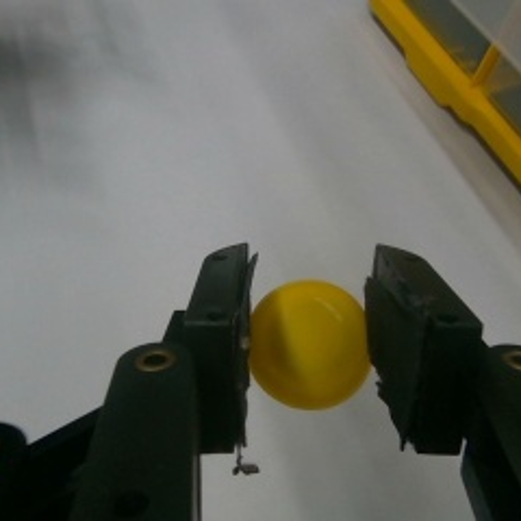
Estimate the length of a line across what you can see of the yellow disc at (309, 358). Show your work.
Actual size ~ 2.4 cm
Opposite edges: (309, 281), (309, 409)
Size in the image = 409 - 281 = 128 px
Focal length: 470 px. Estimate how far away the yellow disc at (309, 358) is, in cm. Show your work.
Distance from the camera = focal length * actual size / size in the image = 470 * 2.4 / 128 = 8.8 cm
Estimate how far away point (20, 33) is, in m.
0.365
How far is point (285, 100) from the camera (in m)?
0.350
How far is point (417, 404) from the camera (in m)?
0.073
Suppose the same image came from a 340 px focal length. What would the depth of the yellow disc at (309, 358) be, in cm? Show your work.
Distance from the camera = focal length * actual size / size in the image = 340 * 2.4 / 128 = 6.4 cm
